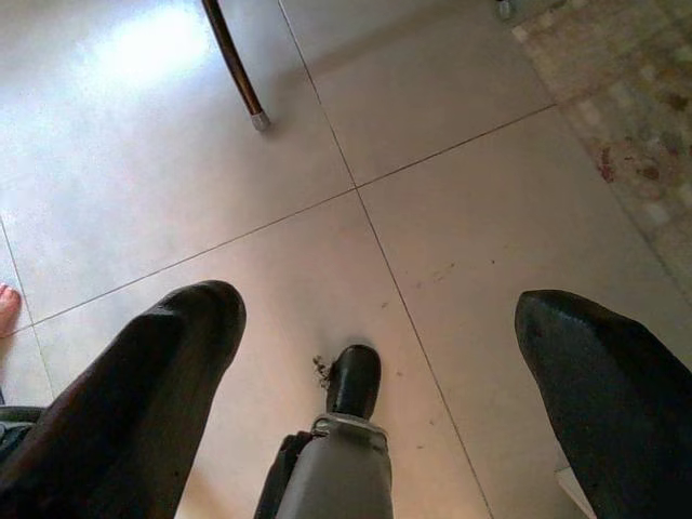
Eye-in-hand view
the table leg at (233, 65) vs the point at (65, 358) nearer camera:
table leg at (233, 65)
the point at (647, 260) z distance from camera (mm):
638
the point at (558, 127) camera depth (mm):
669
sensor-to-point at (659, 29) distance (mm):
656
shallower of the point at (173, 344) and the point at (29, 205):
point at (173, 344)
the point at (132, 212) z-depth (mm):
707
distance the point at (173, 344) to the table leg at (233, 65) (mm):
597
